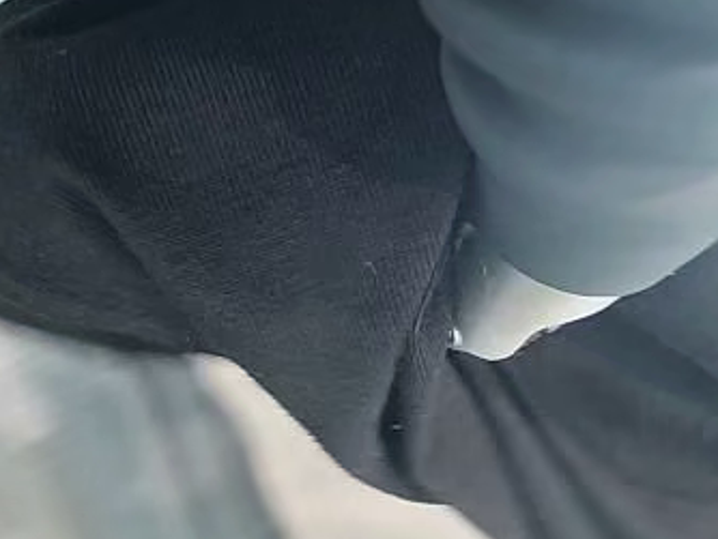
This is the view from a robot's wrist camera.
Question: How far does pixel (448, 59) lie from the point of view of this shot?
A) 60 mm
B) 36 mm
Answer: A

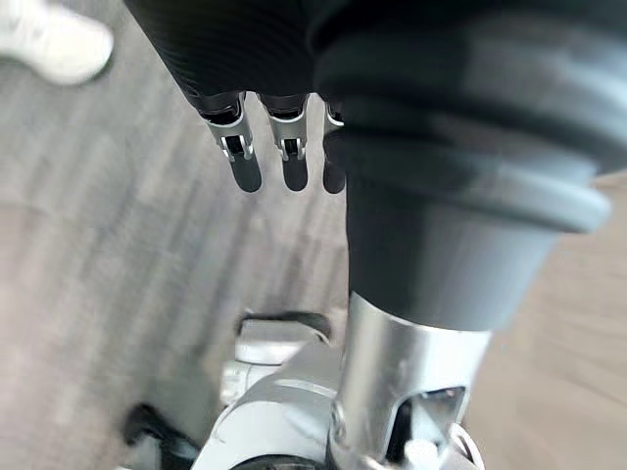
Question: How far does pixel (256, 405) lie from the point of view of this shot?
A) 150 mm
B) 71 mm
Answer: A

